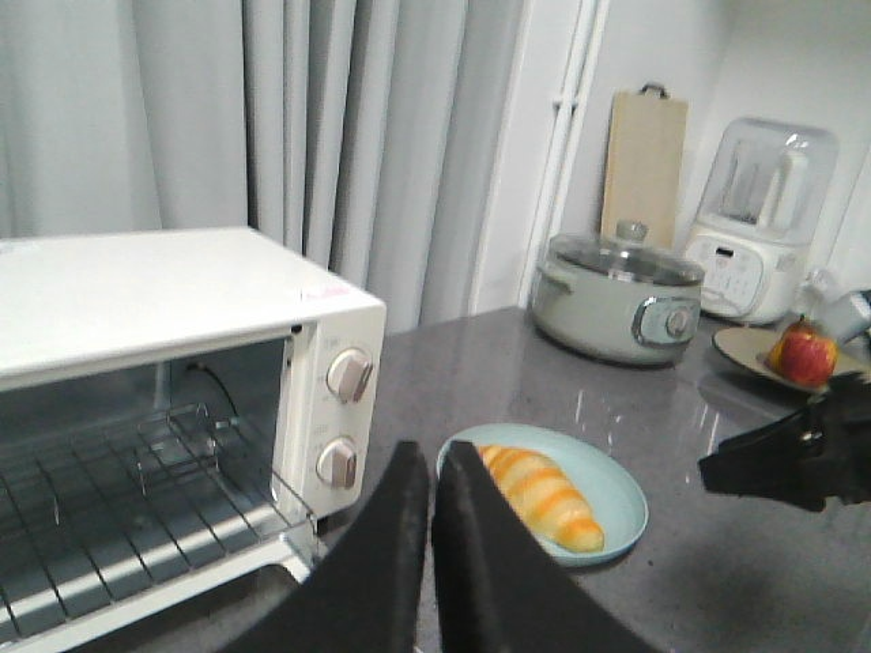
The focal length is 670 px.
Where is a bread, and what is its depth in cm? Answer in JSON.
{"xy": [549, 504], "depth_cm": 58.6}
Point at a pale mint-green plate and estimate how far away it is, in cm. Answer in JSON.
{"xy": [615, 497], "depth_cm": 66.5}
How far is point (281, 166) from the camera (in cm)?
74.9
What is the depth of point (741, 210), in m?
1.308
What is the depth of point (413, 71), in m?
0.865
